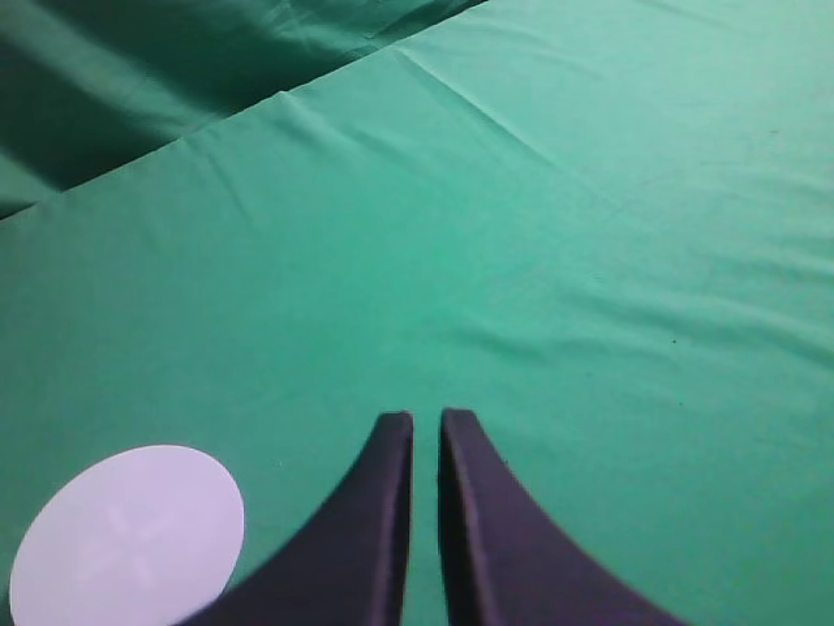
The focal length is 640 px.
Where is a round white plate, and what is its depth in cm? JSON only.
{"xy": [134, 547], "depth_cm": 33.8}
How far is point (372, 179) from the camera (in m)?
0.533
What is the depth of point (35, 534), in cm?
34.8
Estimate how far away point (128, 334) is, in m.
0.464
